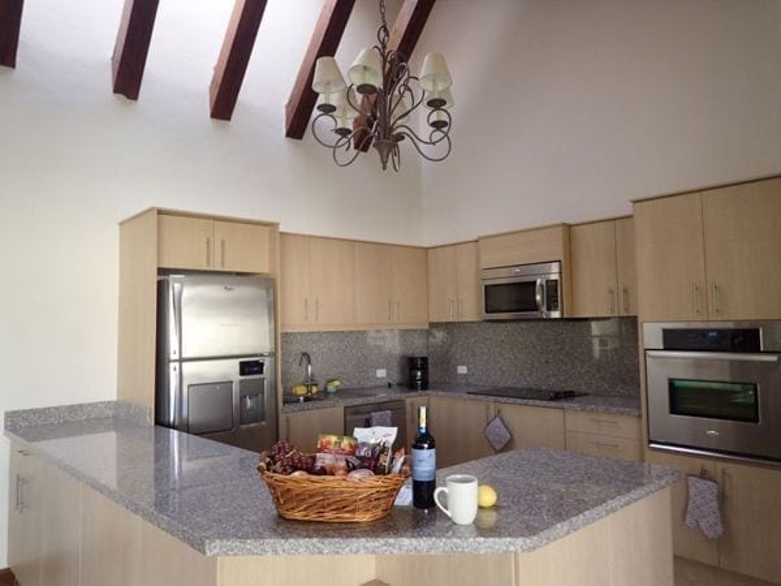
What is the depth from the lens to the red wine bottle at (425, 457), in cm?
146.2
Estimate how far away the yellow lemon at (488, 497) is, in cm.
147.9
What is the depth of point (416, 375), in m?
4.865
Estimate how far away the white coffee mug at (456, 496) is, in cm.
136.1
